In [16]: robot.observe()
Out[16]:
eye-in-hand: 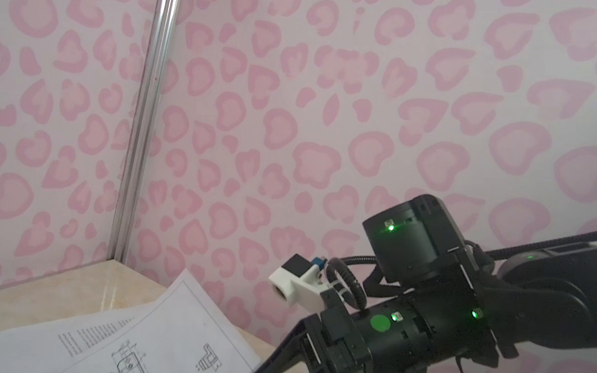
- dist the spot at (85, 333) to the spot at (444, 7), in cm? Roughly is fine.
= 71
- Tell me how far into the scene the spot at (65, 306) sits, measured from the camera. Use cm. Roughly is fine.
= 44
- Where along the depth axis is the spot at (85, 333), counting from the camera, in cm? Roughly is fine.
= 41
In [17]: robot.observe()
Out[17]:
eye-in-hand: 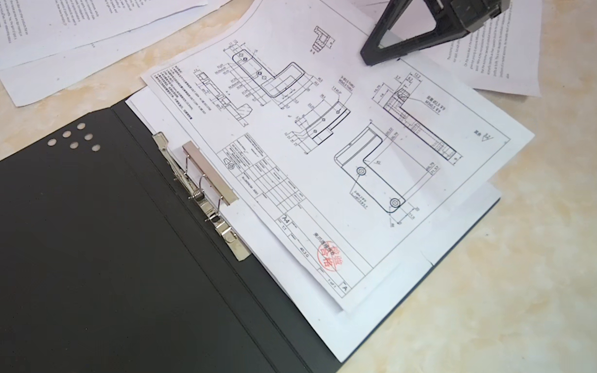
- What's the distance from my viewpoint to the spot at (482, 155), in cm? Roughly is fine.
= 33
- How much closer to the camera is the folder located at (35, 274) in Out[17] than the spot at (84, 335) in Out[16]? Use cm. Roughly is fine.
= 18
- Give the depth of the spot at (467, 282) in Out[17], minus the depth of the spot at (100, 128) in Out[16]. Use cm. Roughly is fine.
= -29
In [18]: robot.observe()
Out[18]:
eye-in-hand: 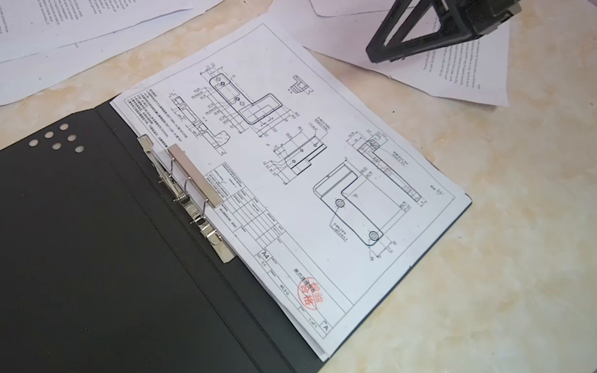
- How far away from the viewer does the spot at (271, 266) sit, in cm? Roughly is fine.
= 26
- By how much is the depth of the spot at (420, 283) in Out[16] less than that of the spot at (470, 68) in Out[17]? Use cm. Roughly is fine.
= 11
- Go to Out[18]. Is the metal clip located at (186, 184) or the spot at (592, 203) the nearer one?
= metal clip located at (186, 184)
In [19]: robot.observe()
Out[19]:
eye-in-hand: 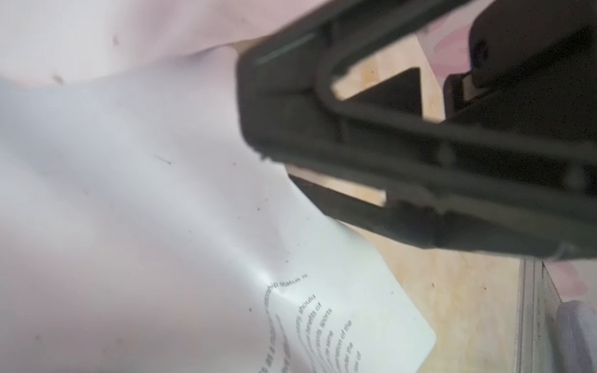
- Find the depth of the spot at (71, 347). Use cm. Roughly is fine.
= 8
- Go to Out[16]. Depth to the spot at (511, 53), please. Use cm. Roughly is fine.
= 56
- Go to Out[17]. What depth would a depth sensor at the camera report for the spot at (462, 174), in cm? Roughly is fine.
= 33
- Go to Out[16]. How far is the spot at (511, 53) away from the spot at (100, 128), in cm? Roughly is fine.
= 69
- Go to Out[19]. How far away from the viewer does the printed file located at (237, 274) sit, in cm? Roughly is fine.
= 13
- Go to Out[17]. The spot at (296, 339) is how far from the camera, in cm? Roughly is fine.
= 24
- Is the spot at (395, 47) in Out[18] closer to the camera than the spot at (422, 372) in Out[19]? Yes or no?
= no
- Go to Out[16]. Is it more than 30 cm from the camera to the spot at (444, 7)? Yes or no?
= yes
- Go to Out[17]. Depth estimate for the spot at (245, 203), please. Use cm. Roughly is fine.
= 28
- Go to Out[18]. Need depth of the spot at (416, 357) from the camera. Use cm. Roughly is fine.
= 27
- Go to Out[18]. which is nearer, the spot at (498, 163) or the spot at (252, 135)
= spot at (252, 135)
